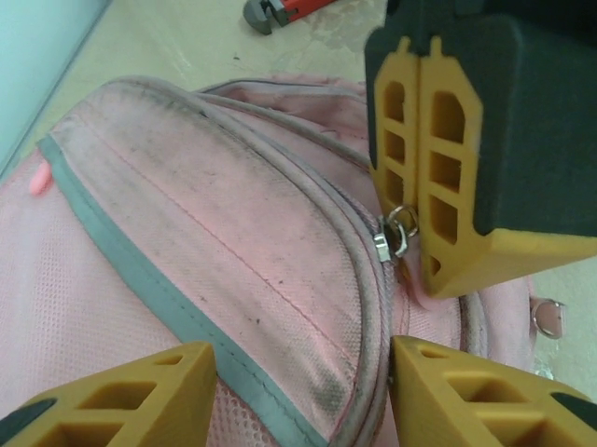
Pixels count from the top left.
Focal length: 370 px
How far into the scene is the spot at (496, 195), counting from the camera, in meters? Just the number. 0.066
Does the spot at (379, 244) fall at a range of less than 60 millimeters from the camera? No
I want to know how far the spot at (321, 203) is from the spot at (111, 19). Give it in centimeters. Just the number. 56.5
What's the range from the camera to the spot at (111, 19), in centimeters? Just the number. 51.3
